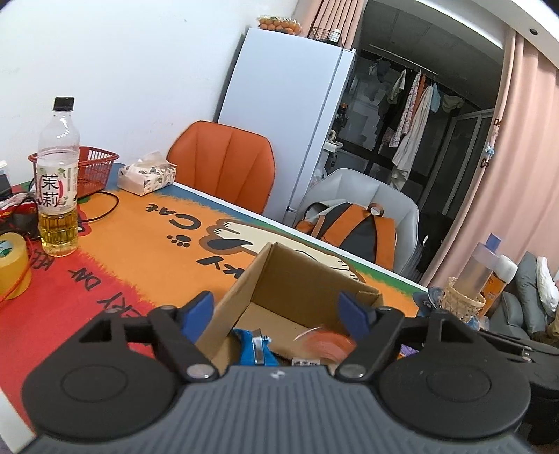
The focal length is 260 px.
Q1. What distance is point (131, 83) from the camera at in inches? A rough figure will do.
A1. 25 inches

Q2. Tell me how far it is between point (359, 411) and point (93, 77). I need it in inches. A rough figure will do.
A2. 33 inches

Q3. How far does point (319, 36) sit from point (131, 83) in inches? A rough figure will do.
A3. 38 inches

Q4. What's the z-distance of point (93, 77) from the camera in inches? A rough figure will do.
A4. 19 inches

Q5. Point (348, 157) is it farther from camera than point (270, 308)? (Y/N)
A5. Y

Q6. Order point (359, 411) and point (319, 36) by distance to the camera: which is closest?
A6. Point (359, 411)

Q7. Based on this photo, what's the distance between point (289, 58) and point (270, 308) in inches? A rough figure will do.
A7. 45 inches

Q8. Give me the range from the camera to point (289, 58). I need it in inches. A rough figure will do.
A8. 40 inches

